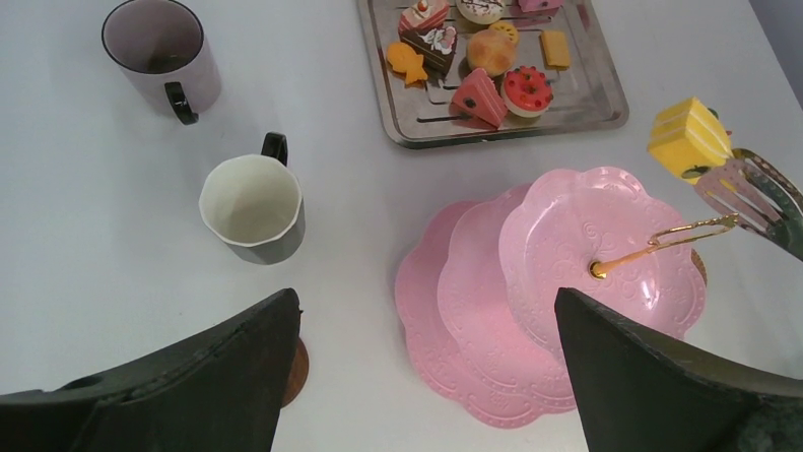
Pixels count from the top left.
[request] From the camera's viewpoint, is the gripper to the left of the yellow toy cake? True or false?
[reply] True
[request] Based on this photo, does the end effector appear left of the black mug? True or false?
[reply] False
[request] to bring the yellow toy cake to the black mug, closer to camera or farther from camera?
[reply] farther
